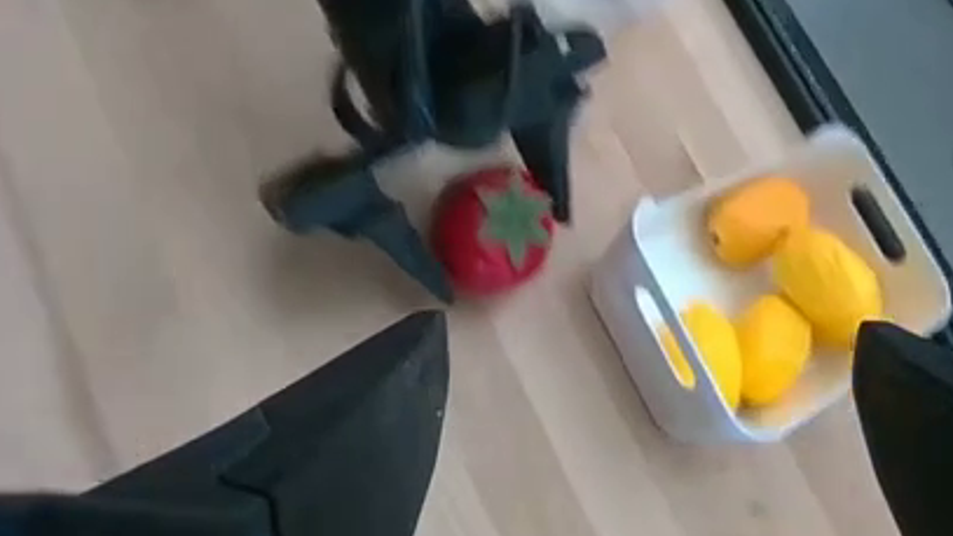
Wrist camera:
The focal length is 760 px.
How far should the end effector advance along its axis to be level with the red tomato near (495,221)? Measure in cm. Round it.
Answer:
About 27 cm along the axis.
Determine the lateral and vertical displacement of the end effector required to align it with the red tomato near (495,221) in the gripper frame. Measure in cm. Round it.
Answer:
You'd move 6 cm left and 9 cm down.
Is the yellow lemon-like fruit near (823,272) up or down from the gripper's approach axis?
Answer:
Shift down.
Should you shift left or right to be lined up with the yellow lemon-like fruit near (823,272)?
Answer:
That's right.
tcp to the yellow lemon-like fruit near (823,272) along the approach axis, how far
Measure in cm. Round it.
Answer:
Something like 31 cm.
